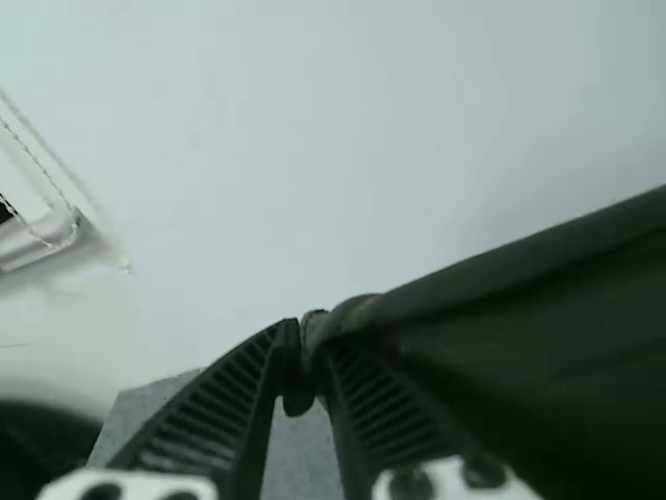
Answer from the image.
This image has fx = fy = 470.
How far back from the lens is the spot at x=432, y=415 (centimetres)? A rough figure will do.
9cm
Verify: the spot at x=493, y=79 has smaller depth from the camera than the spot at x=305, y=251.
Yes
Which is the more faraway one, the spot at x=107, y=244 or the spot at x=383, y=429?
The spot at x=107, y=244
